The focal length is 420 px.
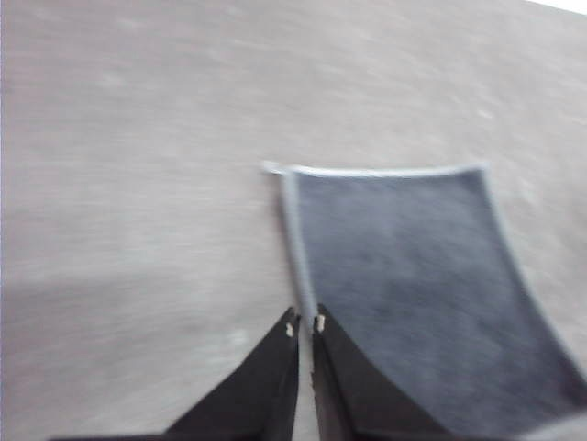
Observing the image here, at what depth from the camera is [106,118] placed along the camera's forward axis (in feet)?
1.078

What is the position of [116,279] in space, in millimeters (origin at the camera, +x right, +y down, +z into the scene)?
(-123, 39, 273)

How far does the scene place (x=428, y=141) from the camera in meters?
0.467

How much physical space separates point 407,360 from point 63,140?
303 mm

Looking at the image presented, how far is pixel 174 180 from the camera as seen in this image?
1.064 ft

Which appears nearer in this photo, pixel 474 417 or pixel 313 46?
pixel 474 417

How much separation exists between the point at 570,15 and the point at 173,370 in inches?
39.03

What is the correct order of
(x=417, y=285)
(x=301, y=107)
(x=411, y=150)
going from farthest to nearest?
(x=411, y=150)
(x=301, y=107)
(x=417, y=285)

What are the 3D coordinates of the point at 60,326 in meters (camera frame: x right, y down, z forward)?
(-0.145, 0.063, 0.248)

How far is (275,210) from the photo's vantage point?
0.345 meters

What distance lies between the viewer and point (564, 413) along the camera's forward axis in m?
0.343

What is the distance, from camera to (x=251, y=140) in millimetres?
373

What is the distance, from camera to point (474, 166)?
1.449ft

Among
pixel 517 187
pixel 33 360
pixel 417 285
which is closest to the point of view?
pixel 33 360

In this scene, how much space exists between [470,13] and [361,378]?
28.74 inches

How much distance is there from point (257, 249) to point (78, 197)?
0.129m

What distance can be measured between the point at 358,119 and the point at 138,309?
287 millimetres

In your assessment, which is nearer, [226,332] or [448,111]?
[226,332]

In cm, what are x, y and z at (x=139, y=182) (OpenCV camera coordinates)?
(-12.4, -2.8, 31.3)

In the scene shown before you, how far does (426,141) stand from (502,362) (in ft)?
0.781

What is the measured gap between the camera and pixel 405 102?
1.599 feet

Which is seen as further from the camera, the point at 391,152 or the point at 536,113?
the point at 536,113

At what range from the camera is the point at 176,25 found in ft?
1.341
